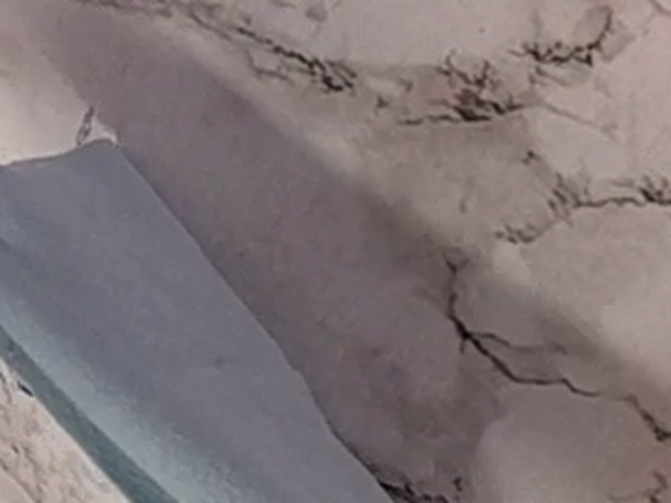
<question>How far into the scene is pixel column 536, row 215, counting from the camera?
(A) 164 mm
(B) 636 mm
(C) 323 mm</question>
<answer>A</answer>
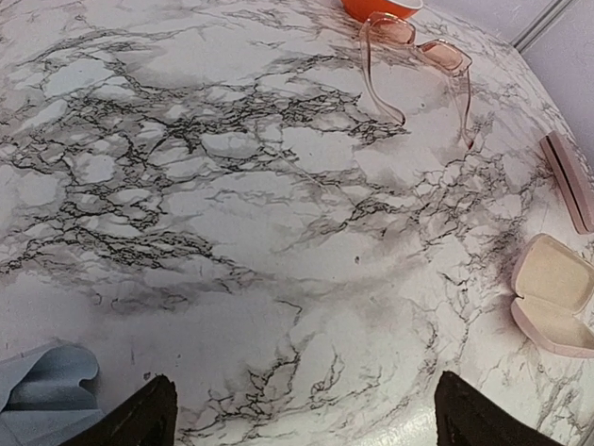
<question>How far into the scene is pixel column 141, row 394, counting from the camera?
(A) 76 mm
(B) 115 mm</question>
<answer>A</answer>
